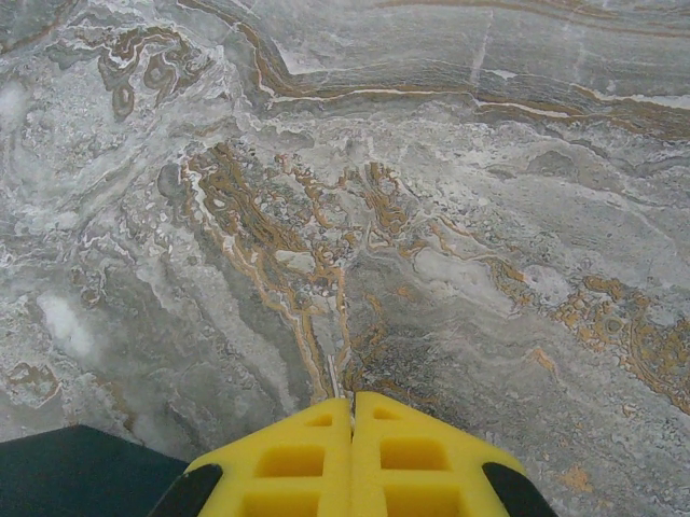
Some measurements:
[request] What distance along the pointing axis separates the jaws from the tin seen at [76, 469]? Give it in centimeters. Leave out the unit.
[reply] 2.3
[request] Fingertips: closer than 15 centimeters to the thin silver key blade seen at [332, 379]? (yes/no)
[reply] Yes
[request] sideways offset the tin seen at [76, 469] vs gripper
Give it in centimeters.
[reply] left: 8.9
